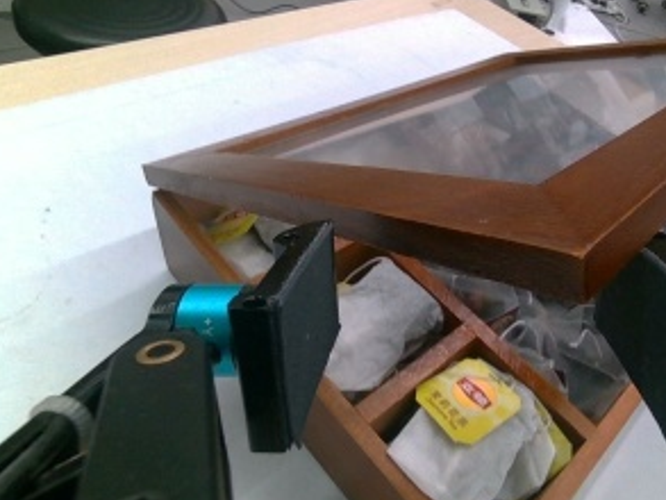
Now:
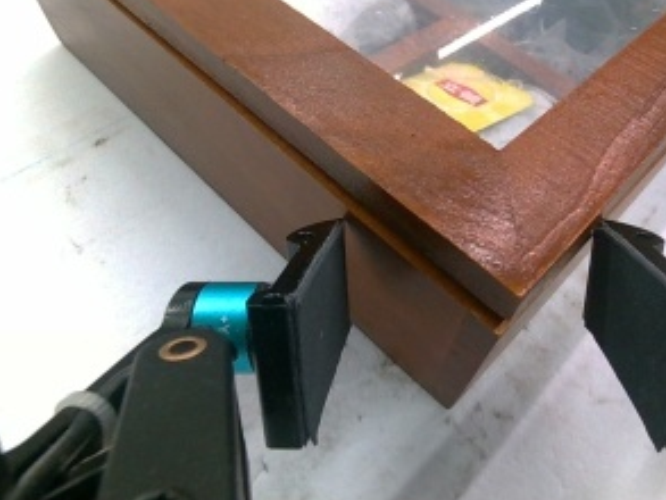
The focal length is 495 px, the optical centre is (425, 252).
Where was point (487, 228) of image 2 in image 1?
moved
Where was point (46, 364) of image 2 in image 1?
out of view
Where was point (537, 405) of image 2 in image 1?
out of view
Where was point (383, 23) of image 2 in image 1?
[422, 322]
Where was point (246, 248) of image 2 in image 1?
[301, 467]
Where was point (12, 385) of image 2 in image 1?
out of view
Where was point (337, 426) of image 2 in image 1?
out of view
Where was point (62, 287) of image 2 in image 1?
hidden
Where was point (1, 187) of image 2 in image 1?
hidden
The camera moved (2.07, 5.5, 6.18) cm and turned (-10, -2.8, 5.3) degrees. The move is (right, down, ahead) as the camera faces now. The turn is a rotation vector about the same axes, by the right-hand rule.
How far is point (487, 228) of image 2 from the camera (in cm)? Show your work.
Match in image 1: it moved, so can't triangulate
Estimated depth ≈ 8.8 cm
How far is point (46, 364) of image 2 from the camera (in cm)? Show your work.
Match in image 1: out of view, so can't triangulate
Estimated depth ≈ 12.3 cm
